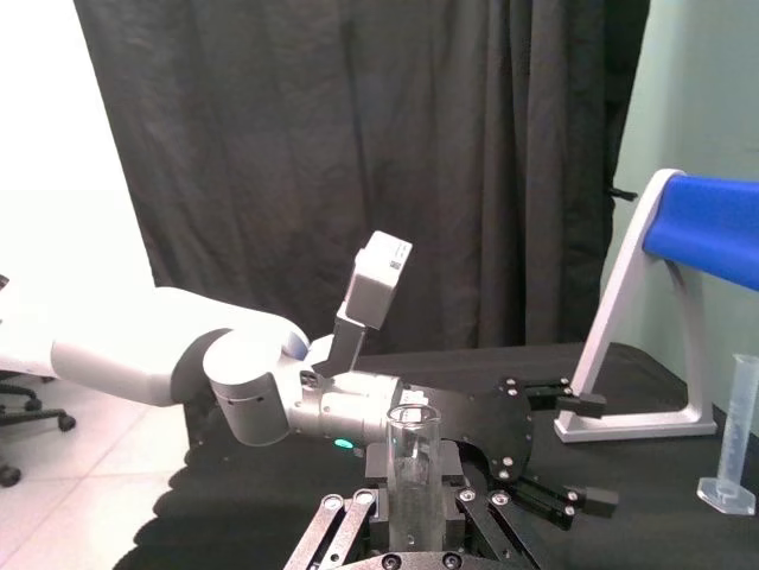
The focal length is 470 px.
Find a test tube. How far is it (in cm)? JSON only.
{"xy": [415, 472], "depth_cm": 14.4}
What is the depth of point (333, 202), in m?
1.16
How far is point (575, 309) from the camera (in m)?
0.84
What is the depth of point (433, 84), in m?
1.03
